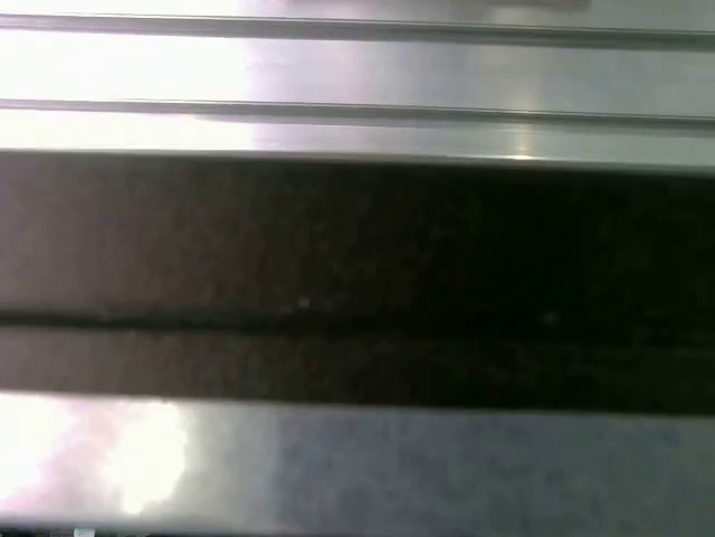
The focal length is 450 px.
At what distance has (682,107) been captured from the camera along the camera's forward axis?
0.198 meters

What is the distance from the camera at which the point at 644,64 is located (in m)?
0.199

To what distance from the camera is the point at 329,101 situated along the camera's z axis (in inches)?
7.85

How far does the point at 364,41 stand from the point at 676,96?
14.3cm

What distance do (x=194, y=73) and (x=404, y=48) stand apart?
96 millimetres

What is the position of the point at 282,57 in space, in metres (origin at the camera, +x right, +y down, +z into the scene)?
(-0.033, -0.098, 0.200)

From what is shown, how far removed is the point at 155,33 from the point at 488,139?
159 mm

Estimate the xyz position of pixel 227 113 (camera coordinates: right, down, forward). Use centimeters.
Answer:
(-5.8, -7.2, 20.1)

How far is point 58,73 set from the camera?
199mm

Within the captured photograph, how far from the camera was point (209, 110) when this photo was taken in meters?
0.201

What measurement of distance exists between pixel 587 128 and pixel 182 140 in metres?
0.184

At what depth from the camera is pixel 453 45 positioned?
0.199 metres

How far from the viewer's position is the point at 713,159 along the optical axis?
0.652 ft

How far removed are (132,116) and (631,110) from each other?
0.227 meters

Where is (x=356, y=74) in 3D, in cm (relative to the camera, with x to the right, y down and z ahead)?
(0.1, -9.0, 19.9)

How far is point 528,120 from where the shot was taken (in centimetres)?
20.0

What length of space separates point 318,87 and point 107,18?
0.102 metres

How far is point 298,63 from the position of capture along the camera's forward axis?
200 millimetres
